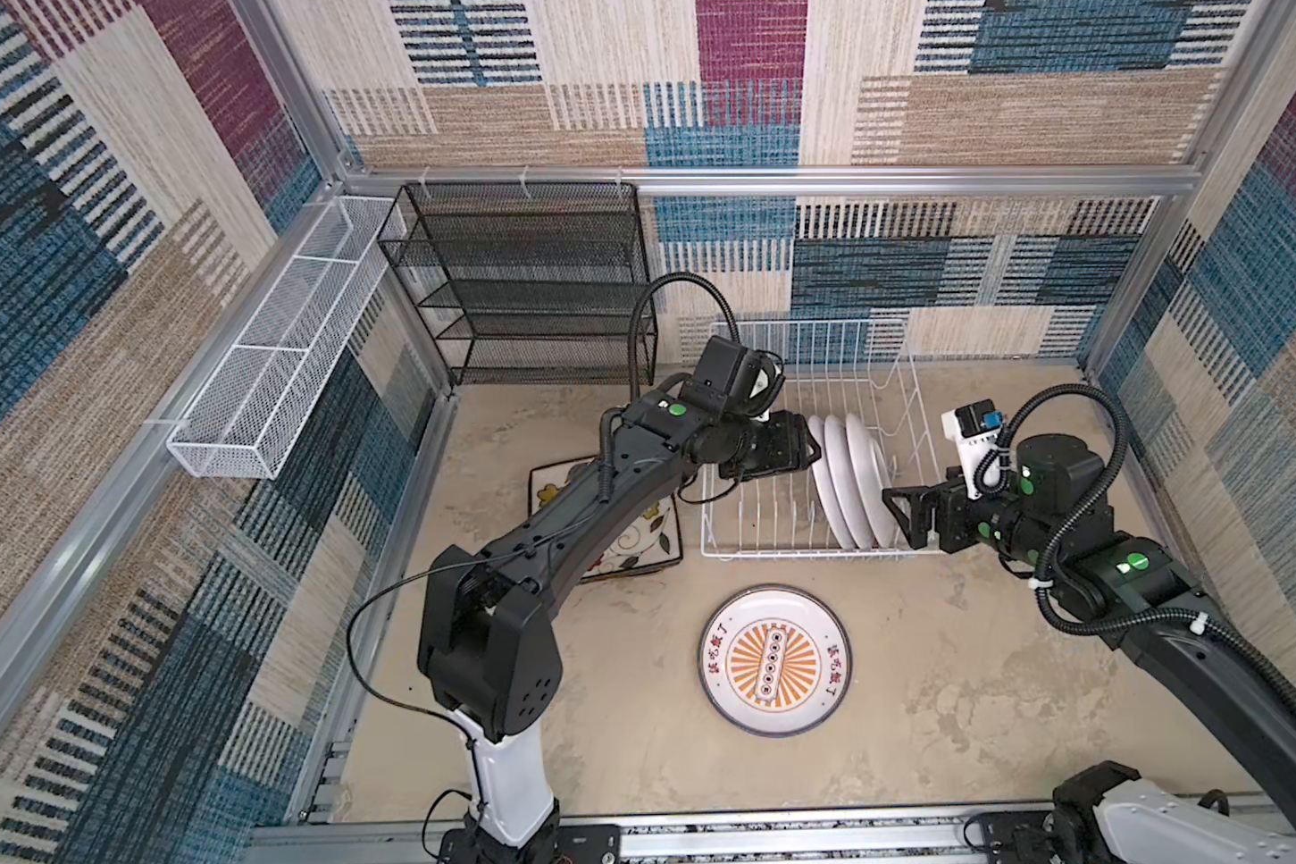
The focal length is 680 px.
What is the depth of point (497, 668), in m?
0.471
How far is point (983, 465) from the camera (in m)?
0.654
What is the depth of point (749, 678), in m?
0.877
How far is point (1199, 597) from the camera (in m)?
0.512
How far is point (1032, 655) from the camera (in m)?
0.895
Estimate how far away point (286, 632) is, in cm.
83.8
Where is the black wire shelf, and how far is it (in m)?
(515, 283), 1.113 m
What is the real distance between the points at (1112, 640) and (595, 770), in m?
0.596
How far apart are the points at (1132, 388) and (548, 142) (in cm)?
100.9
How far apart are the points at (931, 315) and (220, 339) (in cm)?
100.9
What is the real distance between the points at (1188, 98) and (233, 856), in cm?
147.5
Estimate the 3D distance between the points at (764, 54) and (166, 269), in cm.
69.3
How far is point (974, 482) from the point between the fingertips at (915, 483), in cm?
11.7
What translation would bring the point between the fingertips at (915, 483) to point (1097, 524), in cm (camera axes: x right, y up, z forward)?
10.2, -2.0, -20.1
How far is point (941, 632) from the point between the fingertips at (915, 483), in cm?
26.8
